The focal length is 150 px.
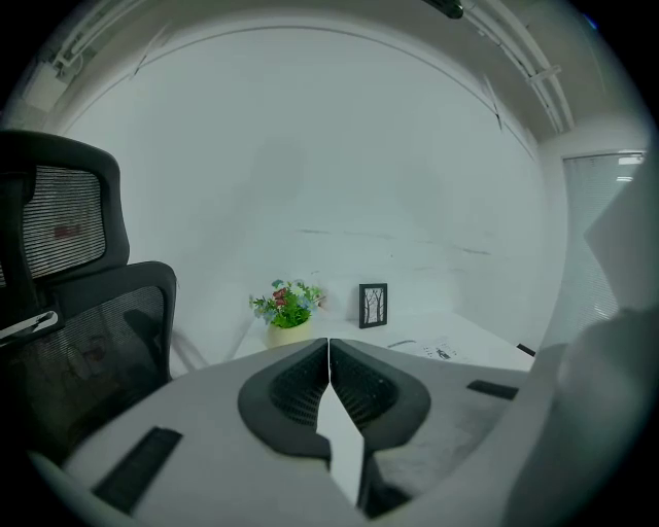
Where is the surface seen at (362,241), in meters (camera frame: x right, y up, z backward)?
(0.118, 0.075, -0.519)

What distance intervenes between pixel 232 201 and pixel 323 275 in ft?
1.277

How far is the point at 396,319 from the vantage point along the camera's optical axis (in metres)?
0.571

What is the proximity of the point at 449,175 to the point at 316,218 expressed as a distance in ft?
2.017

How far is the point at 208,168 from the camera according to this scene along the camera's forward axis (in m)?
0.399

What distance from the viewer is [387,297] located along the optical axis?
0.566m

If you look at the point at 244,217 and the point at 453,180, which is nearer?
the point at 244,217

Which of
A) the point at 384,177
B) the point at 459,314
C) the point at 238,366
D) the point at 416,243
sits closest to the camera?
the point at 238,366

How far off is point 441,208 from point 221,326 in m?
0.983

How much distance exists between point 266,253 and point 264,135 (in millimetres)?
402

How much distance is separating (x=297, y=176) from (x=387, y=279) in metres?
0.475

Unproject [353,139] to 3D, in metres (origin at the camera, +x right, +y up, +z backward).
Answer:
(0.088, 0.431, -0.453)

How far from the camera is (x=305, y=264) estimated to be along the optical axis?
0.505 m

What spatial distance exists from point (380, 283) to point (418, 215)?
299 mm

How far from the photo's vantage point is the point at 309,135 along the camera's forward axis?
0.432m

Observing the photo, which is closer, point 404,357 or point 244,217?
point 404,357

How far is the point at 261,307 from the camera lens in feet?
1.084

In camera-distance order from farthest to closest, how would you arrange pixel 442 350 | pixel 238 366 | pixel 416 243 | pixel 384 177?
pixel 416 243, pixel 384 177, pixel 442 350, pixel 238 366

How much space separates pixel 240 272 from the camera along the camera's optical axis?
0.477 metres

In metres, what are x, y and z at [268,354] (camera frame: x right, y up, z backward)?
(-0.036, -0.055, -0.082)

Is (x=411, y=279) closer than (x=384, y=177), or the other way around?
(x=384, y=177)

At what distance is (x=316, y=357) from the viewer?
0.293 feet

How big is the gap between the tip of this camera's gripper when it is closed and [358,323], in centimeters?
47.2

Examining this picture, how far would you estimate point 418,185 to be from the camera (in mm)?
512

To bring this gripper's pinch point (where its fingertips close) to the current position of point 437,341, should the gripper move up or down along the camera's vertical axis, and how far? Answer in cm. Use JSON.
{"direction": "down", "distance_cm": 19.9}

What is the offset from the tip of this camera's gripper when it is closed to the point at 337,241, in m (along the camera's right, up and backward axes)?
(0.021, 0.126, -0.397)

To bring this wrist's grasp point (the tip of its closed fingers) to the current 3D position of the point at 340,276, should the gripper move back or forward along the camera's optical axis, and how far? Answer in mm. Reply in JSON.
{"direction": "forward", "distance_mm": 417}
